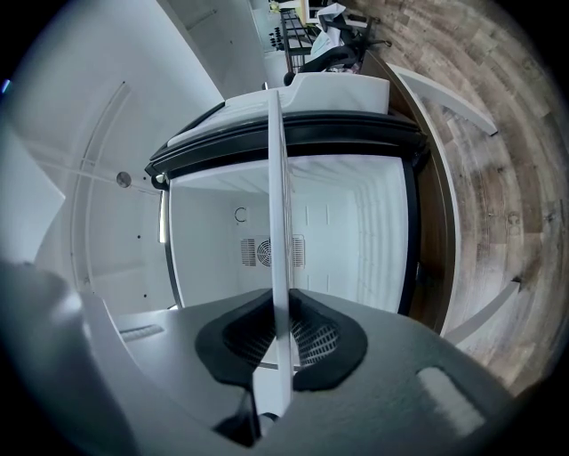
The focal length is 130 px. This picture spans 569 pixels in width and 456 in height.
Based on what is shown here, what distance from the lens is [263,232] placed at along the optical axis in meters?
0.394

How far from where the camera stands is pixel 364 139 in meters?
0.136

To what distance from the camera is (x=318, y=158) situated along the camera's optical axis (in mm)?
172

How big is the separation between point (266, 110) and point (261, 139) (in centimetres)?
4.2

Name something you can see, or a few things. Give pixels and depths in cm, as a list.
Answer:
- shelf (277,214): 8.8 cm

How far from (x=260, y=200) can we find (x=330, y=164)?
253mm

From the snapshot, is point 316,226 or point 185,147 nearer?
point 185,147

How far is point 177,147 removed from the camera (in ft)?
0.502

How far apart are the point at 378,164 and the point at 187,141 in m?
0.280

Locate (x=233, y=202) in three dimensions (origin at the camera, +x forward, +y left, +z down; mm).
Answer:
(401, 161, -66)

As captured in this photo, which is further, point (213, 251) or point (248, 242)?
point (248, 242)

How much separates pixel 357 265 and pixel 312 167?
1.014 feet

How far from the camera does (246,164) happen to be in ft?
0.611

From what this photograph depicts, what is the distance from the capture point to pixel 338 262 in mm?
366

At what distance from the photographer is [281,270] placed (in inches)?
3.38

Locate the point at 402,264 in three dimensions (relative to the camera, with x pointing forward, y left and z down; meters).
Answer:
(0.159, -0.176, 0.060)

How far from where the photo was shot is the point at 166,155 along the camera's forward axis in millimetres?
157
